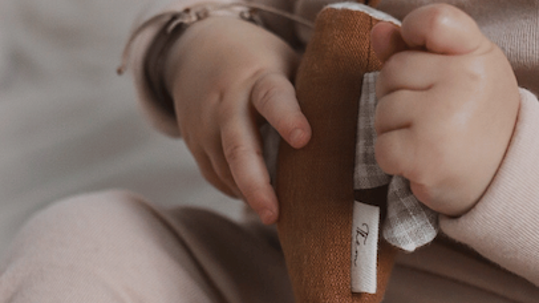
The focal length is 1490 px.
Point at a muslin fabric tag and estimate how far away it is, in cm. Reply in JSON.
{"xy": [365, 247], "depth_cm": 43.0}
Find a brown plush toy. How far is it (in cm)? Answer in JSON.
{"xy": [328, 200], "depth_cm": 43.8}
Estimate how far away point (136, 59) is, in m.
0.56
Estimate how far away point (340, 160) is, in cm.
44.0
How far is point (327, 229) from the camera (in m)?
0.44
